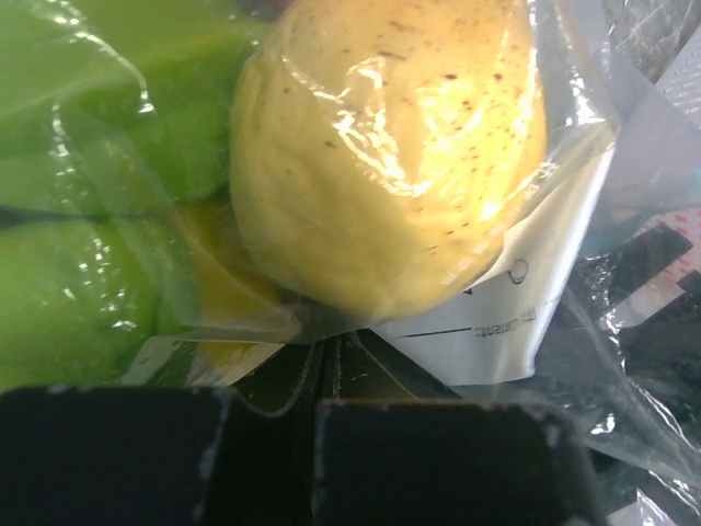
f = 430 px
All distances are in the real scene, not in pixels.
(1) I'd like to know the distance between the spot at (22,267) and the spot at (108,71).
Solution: 4.7 centimetres.
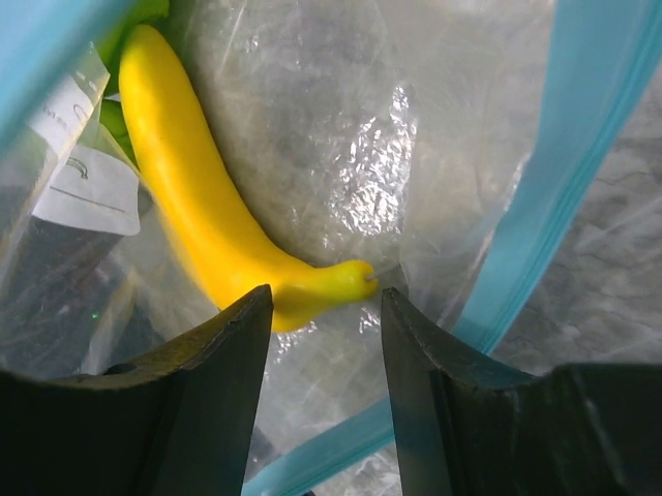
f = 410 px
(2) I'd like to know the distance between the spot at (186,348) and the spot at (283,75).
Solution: 11.7 centimetres.
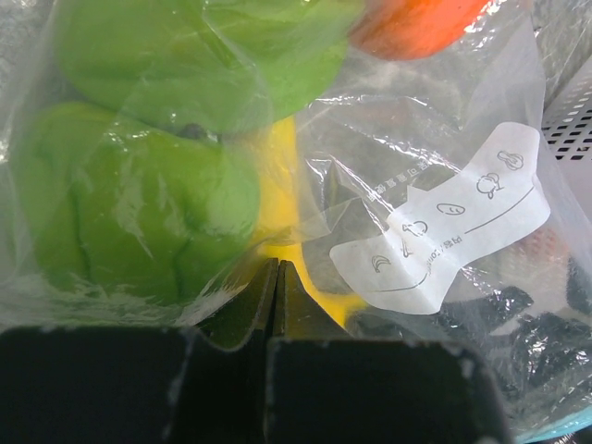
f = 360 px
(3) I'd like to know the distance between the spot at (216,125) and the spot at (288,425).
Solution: 10.7 centimetres.
